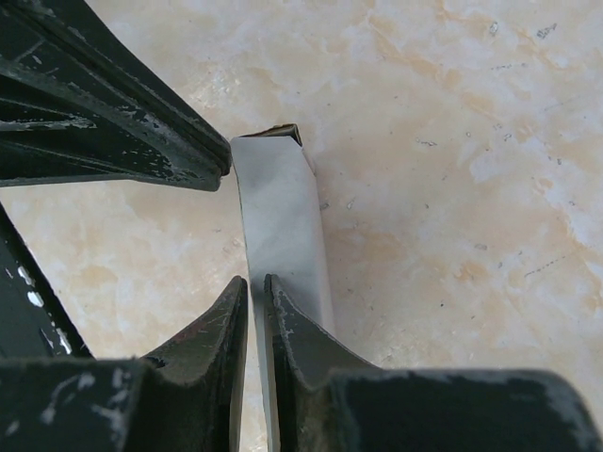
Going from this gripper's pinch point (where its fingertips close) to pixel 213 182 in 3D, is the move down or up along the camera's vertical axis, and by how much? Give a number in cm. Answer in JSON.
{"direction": "up", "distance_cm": 3.4}

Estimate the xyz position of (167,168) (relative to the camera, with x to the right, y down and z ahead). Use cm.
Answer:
(-3.6, -1.6, 10.7)

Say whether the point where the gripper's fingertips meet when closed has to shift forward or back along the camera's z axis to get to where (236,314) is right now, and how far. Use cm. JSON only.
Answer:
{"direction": "back", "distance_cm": 4.2}

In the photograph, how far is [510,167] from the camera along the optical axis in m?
0.22

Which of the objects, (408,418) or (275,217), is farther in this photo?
(275,217)

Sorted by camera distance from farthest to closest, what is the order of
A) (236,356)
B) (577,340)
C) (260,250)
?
(577,340) > (260,250) > (236,356)

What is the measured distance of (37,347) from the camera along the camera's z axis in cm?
23.5

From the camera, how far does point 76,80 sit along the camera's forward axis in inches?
3.27

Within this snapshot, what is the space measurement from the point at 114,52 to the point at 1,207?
21.4 cm

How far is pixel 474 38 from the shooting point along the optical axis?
0.22 m

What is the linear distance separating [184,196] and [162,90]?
0.14 meters

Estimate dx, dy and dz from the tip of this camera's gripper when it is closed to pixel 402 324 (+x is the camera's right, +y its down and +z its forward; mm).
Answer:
(70, 31, 75)

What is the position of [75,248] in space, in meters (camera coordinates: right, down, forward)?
(-0.138, 0.013, 0.237)

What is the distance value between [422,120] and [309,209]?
0.11 m

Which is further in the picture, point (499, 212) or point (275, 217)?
point (499, 212)

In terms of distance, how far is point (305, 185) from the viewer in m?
0.15

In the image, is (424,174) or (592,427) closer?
(592,427)

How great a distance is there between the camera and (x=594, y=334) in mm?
216

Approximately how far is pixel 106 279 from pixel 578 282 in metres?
0.26

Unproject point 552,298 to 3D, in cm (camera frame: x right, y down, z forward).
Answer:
(12.8, 3.7, 21.8)

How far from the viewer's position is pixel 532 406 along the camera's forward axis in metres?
0.03

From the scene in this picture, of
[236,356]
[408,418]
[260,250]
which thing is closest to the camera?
[408,418]

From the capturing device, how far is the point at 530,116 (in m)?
0.22

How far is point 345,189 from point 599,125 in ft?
0.43

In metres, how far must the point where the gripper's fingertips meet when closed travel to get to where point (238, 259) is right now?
0.08

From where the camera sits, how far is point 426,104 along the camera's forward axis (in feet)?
0.73

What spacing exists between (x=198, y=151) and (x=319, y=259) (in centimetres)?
6.4
